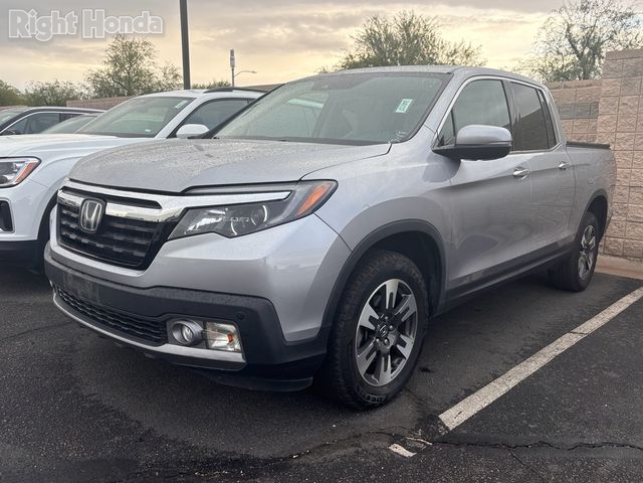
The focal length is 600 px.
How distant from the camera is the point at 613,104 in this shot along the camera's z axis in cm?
664

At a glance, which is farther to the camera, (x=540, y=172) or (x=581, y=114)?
(x=581, y=114)

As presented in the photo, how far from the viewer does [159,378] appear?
3.39 meters

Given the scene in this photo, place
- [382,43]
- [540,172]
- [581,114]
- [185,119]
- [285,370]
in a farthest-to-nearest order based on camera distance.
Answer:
[382,43] > [581,114] > [185,119] > [540,172] > [285,370]

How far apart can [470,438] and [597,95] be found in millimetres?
5538

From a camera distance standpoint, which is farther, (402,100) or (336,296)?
(402,100)

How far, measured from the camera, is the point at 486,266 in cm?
377

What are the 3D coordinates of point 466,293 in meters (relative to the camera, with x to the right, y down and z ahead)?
(0.89, 0.32, 3.65)

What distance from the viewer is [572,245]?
5.00m

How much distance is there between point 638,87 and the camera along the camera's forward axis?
21.1 feet

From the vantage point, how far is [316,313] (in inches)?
101

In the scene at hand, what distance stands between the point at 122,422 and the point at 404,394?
58.1 inches

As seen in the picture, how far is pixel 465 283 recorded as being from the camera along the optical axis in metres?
3.60

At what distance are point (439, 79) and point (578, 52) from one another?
26.0m

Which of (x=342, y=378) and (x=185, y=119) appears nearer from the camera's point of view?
(x=342, y=378)

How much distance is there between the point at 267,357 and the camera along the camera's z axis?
248 cm

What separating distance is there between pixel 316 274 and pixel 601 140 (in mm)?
5503

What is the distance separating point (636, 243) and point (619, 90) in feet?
5.60

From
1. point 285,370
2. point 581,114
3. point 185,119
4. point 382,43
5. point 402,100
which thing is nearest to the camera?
point 285,370

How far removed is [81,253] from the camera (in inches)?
117

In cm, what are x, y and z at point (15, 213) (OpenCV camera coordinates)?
(-231, -21, 451)

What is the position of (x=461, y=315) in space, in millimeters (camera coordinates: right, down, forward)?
(1105, 582, 4703)

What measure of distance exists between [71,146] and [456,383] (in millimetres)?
3583
